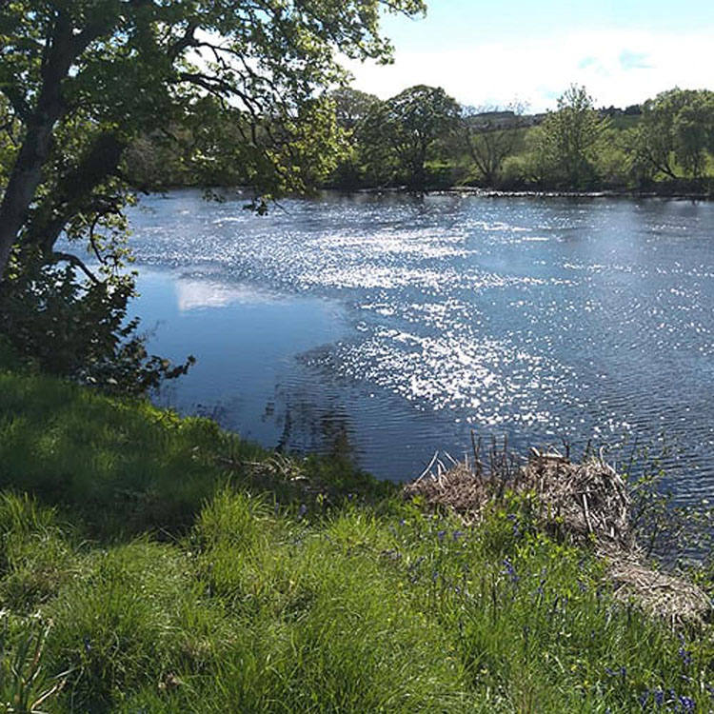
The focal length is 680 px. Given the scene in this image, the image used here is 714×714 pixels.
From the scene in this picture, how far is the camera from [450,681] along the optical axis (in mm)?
3352

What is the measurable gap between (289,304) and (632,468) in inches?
538

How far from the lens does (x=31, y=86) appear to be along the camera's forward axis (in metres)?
12.9

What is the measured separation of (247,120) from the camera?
553 inches

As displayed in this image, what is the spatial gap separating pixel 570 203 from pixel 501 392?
47669 mm

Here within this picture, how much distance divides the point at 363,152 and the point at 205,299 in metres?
60.8

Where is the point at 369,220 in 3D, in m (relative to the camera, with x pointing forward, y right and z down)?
(46.06, 0.86, -9.19)

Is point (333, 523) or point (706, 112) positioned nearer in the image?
point (333, 523)

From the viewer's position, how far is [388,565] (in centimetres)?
487

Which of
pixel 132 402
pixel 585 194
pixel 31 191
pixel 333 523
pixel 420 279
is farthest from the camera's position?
pixel 585 194

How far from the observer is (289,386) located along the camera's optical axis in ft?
48.5

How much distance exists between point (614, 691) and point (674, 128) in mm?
73321

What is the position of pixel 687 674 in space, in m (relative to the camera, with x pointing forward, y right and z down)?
(4.18, 2.02, 1.94)

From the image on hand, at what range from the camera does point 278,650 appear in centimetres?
330

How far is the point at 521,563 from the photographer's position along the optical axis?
5441mm

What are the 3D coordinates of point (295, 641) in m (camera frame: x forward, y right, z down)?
(3.40, -0.30, 1.41)

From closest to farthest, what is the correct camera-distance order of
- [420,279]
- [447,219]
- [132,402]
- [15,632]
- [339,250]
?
[15,632] → [132,402] → [420,279] → [339,250] → [447,219]

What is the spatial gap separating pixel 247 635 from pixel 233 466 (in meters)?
4.30

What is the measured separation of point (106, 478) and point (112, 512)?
0.65 metres

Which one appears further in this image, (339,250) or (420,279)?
(339,250)

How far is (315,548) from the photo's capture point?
4625mm

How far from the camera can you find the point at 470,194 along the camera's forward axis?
230 ft

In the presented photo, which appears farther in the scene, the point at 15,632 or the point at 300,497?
the point at 300,497
